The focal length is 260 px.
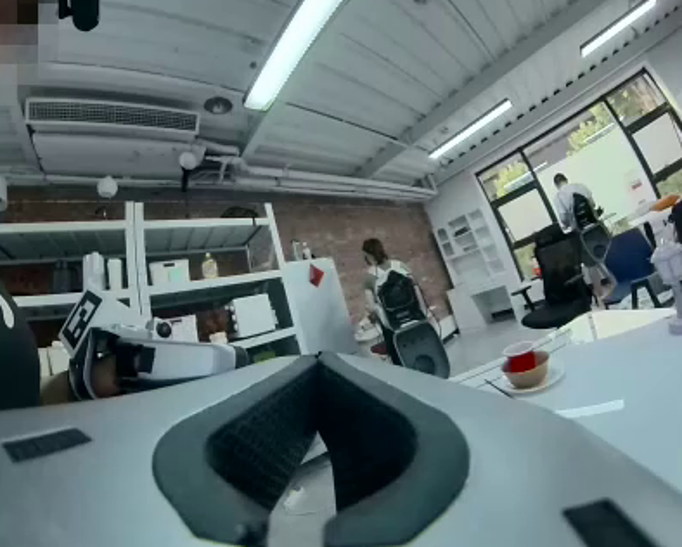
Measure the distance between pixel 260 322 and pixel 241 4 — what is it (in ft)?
6.84

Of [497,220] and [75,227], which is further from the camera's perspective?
[497,220]

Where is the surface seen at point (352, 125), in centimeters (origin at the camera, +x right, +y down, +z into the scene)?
(13.8, -152.4, 243.1)

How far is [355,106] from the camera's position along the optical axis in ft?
7.57

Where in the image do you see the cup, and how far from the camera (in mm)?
(521, 366), 532 mm

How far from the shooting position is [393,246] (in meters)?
3.96

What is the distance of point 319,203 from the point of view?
3277 millimetres

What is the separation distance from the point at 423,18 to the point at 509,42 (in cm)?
117.3

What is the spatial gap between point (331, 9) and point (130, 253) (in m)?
1.80

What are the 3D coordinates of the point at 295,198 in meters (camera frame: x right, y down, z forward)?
(-0.558, -0.913, 3.054)

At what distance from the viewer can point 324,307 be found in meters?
2.10

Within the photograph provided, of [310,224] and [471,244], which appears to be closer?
[310,224]

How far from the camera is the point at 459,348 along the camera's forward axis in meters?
3.51

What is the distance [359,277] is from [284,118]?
2.06m

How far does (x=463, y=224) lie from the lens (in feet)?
14.34

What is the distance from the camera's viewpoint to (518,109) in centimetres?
312.3

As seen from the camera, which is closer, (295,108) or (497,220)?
(295,108)

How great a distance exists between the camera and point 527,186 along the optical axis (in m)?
3.76
